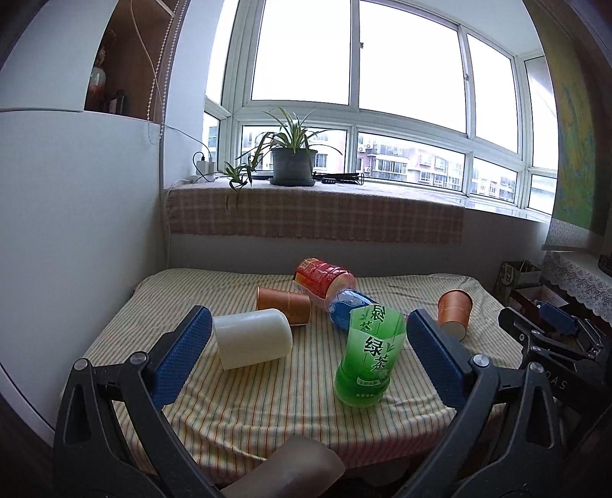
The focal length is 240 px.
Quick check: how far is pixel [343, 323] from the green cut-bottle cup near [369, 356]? The segment joining pixel [343, 323] and the green cut-bottle cup near [369, 356] has a length of 15.5 centimeters.
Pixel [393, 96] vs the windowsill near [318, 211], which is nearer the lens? Comparing how far pixel [393, 96] and the windowsill near [318, 211] are from the camera, the nearer is the windowsill near [318, 211].
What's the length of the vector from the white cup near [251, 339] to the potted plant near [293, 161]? A straight line from the white cup near [251, 339] to the potted plant near [293, 161] would be 54.5 centimeters long.
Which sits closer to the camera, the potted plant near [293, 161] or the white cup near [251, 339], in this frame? Checking the potted plant near [293, 161] against the white cup near [251, 339], the one with less depth is the white cup.
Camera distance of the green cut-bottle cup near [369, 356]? The camera is separated from the green cut-bottle cup near [369, 356] by 19.7 centimeters.
